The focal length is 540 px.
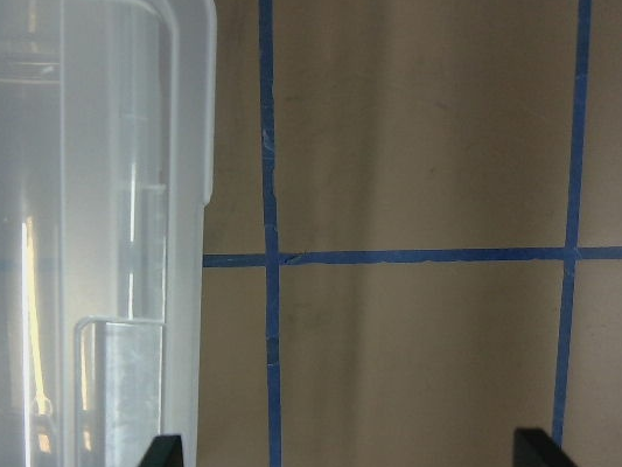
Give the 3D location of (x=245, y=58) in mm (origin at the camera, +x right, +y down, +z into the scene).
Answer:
(-47, -126, 396)

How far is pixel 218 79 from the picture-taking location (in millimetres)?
396

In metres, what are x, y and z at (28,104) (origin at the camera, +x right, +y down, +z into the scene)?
(-0.191, -0.087, 0.367)

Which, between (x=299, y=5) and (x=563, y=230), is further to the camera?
(x=563, y=230)

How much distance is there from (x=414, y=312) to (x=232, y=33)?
0.25 metres

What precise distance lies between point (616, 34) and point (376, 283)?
10.28 inches

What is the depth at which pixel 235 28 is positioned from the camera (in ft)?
1.29

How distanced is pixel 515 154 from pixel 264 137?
0.19 meters

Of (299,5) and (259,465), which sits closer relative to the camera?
(299,5)

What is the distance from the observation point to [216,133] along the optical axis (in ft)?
1.32

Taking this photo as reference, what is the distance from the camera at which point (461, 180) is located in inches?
16.57

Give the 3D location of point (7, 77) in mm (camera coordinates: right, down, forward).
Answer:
(-203, -104, 363)

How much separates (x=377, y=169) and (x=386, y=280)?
8.7 cm

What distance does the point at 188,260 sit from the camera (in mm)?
265

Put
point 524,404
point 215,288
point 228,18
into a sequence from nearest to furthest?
point 228,18 < point 215,288 < point 524,404

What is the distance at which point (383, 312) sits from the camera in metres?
0.43

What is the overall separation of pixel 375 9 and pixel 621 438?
407mm

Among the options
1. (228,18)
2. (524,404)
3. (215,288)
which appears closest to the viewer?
(228,18)

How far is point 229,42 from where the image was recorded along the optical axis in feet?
1.29

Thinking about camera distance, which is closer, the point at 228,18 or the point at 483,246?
the point at 228,18

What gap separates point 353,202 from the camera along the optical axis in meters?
0.42

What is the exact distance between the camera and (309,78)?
401mm

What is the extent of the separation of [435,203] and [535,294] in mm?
112
